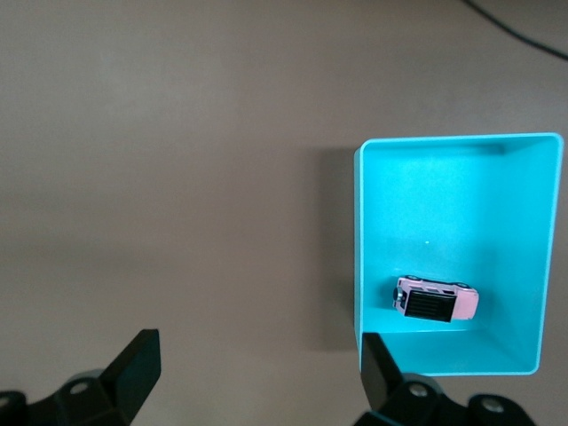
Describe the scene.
A bright blue rectangular bin sits on a plain grey-brown surface, with a small pink and black toy vehicle lying inside it. Two black gripper fingers reach in from the bottom edge. Part of a dark cable shows in the top right corner.
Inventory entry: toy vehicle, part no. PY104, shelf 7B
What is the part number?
PY104
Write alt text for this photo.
A small pink toy vehicle in a blue bin, seen from above between black gripper fingers.
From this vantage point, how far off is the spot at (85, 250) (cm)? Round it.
roughly 55 cm
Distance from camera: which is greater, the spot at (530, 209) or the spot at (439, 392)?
the spot at (530, 209)
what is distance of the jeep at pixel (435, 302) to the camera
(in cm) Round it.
roughly 49 cm
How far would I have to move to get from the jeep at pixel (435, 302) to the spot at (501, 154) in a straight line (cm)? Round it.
roughly 24 cm
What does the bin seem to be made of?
The bin seems to be made of smooth plastic.
